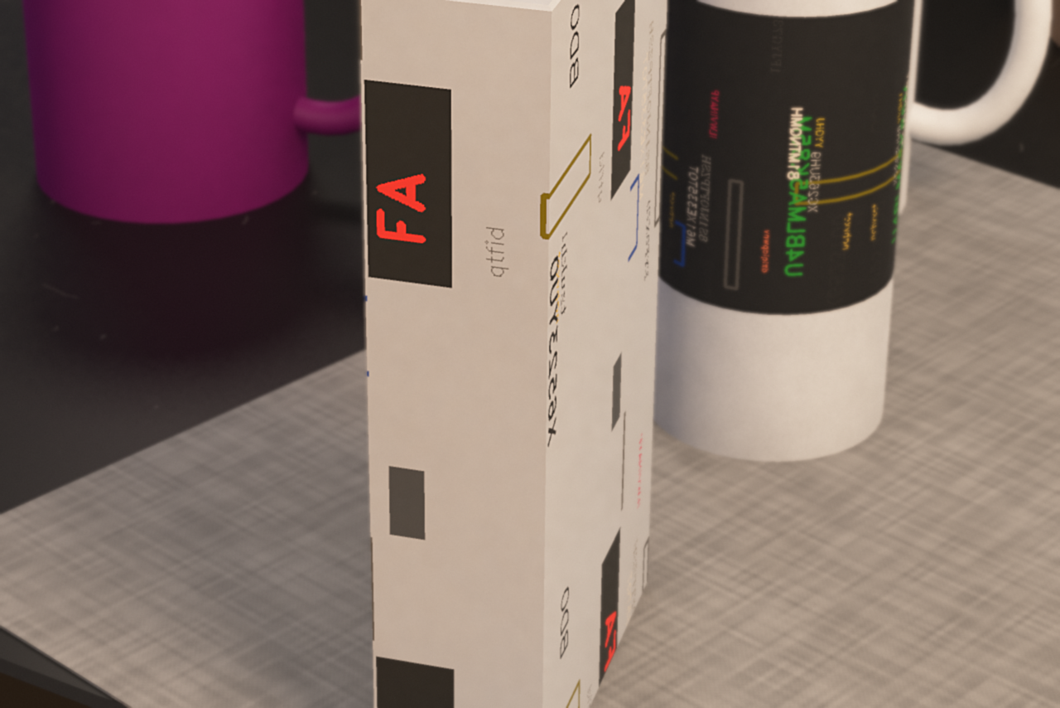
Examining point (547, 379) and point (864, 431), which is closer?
point (547, 379)

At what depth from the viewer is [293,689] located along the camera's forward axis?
1.879 ft

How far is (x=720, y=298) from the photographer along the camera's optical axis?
2.117 feet

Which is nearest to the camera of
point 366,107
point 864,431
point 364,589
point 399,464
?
point 366,107

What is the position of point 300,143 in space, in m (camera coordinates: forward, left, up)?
(0.806, 0.069, 0.063)

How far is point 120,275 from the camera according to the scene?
2.471 ft

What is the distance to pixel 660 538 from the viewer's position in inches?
24.76

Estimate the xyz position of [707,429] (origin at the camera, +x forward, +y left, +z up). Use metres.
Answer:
(0.663, -0.044, -0.018)

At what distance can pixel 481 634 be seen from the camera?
1.702 ft

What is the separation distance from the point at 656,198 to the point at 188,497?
15.0 cm

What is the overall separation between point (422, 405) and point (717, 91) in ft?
0.51

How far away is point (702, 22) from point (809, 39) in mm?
25

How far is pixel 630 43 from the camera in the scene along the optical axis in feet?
1.71

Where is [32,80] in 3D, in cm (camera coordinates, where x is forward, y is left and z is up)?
(79.0, 14.5, 8.0)

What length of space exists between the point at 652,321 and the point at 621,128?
0.216 ft

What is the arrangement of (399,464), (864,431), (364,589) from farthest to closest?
(864,431) → (364,589) → (399,464)

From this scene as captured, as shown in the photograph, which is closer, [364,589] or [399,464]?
[399,464]

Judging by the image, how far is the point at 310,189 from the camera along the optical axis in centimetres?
80.7

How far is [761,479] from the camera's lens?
65.4 centimetres

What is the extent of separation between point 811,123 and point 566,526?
144 mm

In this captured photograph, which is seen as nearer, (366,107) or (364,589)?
(366,107)

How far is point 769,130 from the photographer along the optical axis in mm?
622

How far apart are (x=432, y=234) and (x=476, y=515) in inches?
2.26
